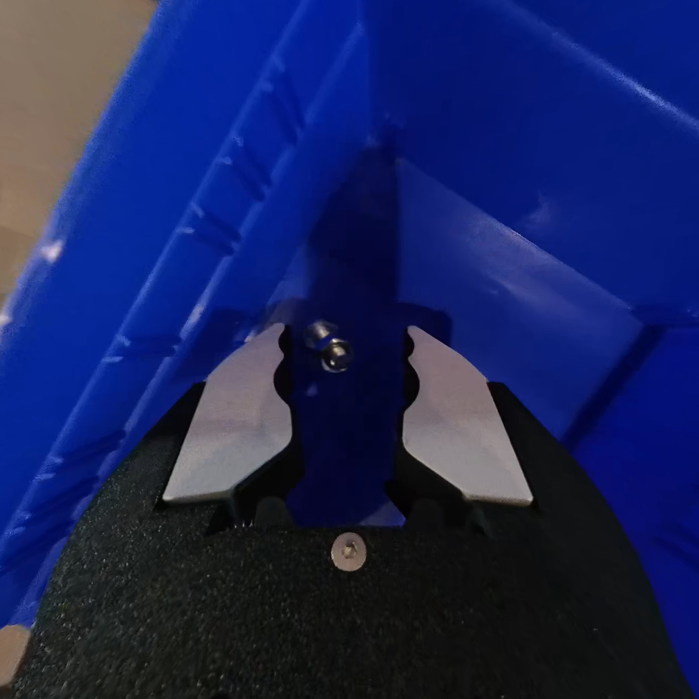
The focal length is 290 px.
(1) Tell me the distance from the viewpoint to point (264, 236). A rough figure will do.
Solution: 12 cm
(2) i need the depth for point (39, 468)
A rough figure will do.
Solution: 9 cm
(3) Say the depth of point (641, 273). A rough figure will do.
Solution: 13 cm
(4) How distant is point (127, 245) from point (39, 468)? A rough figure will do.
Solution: 8 cm
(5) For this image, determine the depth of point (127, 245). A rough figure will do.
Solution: 7 cm
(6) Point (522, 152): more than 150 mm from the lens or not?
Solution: no
